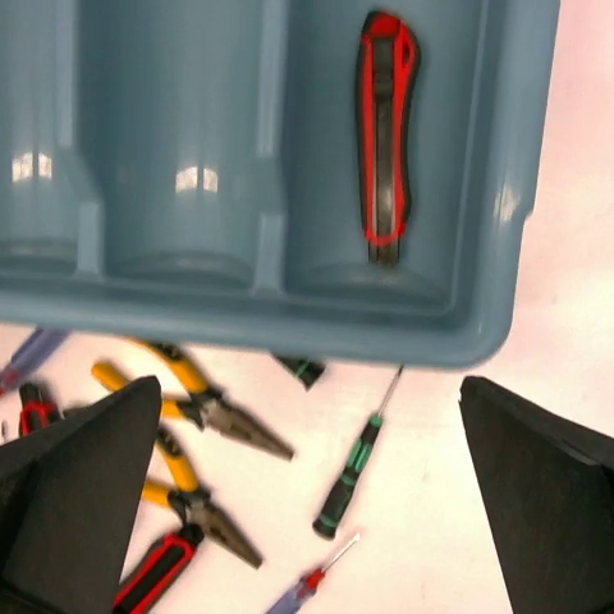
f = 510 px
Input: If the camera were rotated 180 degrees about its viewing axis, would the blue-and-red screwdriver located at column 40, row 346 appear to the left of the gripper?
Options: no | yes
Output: no
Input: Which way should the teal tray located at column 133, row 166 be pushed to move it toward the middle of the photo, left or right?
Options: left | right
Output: right
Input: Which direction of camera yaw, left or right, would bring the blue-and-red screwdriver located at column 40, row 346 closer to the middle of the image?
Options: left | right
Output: left
